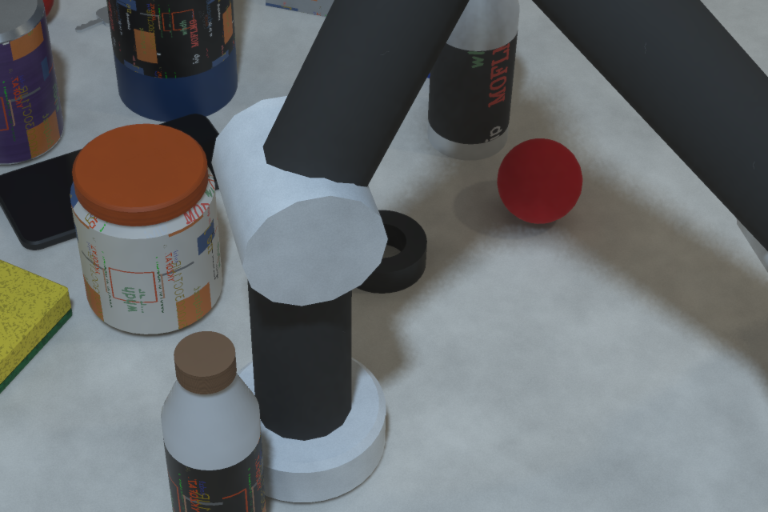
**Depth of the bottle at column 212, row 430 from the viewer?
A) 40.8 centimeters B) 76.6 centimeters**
B

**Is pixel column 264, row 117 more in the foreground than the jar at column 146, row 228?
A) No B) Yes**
B

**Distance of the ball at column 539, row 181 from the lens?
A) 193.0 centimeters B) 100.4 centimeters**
B

